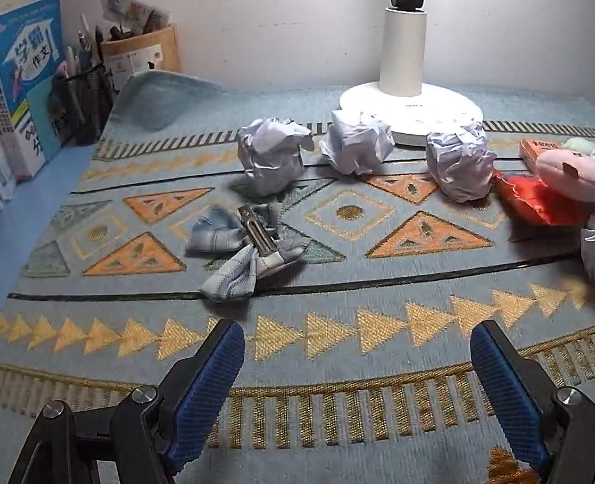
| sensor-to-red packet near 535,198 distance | 0.181 m |
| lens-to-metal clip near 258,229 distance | 0.208 m |
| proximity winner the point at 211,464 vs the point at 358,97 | the point at 211,464 |
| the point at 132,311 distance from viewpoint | 0.188 m |
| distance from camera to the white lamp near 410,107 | 0.324 m |
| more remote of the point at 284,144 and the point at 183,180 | the point at 183,180 |
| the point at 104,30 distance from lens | 0.342 m |
